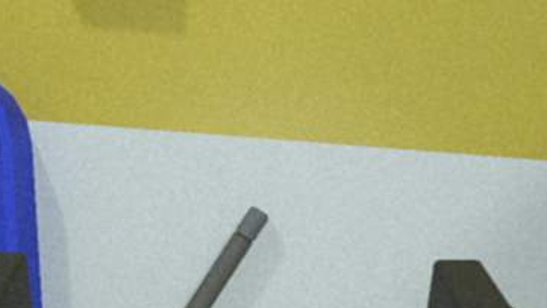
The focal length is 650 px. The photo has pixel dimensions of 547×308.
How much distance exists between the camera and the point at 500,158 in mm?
214

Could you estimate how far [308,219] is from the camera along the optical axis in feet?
0.706

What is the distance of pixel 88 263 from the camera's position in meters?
0.217

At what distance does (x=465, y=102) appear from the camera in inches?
8.52

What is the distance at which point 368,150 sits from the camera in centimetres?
21.6

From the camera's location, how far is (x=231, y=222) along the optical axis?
21.6 centimetres

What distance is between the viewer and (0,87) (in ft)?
0.718

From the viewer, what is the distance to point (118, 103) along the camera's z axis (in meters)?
0.221
